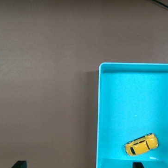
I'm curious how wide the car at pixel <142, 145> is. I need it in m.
Around 0.048 m across.
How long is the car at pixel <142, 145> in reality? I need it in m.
around 0.106 m
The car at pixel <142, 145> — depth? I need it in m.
It's 0.564 m away.
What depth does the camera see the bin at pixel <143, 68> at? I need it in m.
0.549 m or so.
